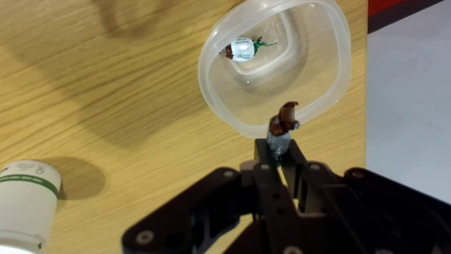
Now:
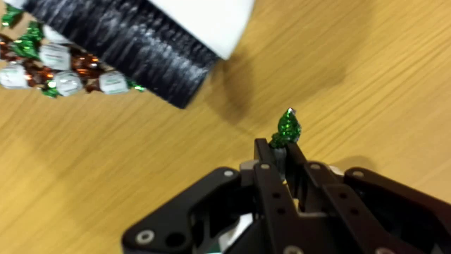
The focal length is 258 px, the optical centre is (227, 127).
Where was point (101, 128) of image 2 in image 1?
out of view
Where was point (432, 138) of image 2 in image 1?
[163, 155]
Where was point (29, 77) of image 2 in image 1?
out of view
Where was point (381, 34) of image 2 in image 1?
[48, 35]
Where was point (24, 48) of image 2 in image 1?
out of view
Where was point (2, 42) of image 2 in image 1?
out of view
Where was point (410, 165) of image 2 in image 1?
[144, 175]
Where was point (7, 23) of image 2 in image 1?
out of view
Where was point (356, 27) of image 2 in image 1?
[3, 17]
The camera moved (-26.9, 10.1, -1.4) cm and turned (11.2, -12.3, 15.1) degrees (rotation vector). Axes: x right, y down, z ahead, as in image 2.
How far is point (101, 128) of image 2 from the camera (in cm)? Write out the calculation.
Match in image 1: out of view, so can't triangulate
Depth by eye ≈ 26.6 cm
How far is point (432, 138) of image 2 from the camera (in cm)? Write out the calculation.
Match in image 1: (163, 155)
Lens distortion: small
With the camera's turn undone = (163, 155) rotated by (-11.2, 12.3, -15.1) degrees = (234, 215)
Shift in x = 234 - 432 = -198 px
Pixels from centre = 234 - 227 = 7 px
Depth = (focal length × move right - pixels from centre × move ahead) / shift = (258 × (-26.9) - 7 × (-1.4)) / (-198) = (-6940.2 - (-9.8)) / (-198) = -6930.4 / (-198) = 35.0 cm
